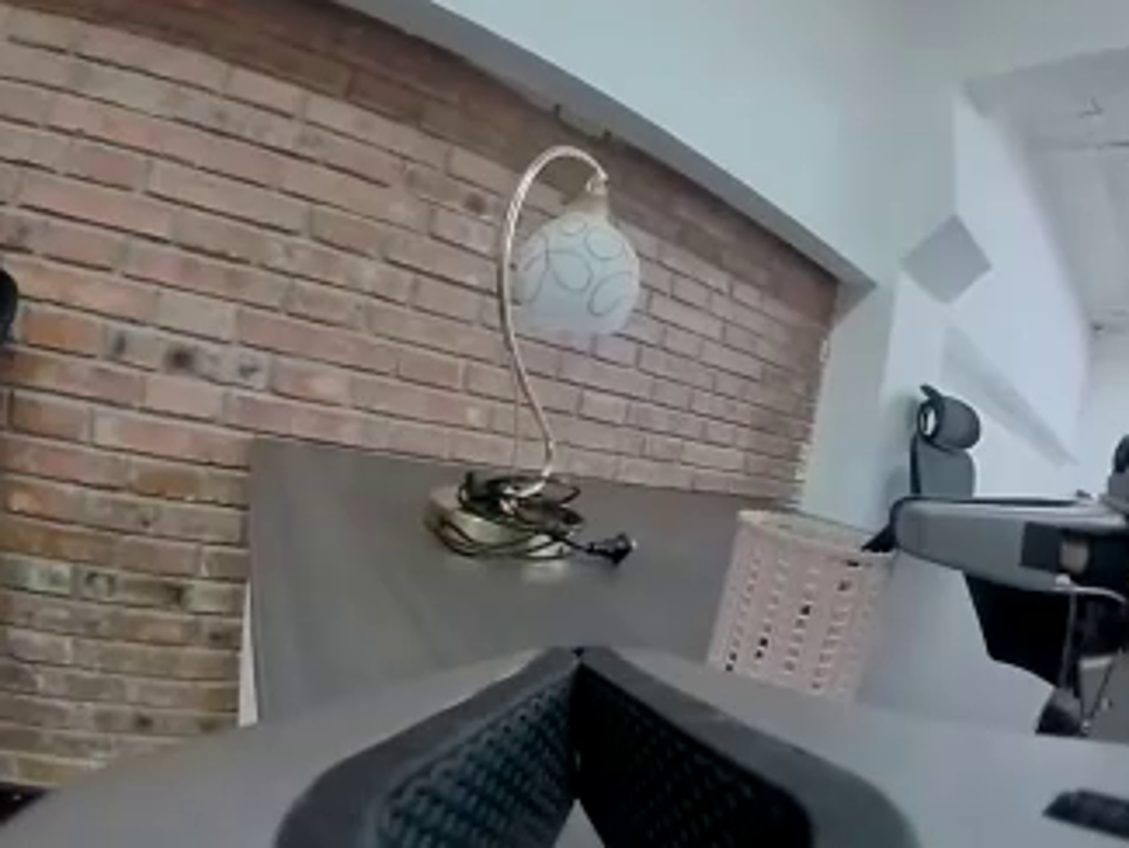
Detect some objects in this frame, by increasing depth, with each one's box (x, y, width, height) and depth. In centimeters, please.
pink plastic basket: [709, 511, 184, 184]; 23.6 cm
black cable: [438, 473, 198, 93]; 49.4 cm
white table lamp: [427, 146, 212, 414]; 49.8 cm

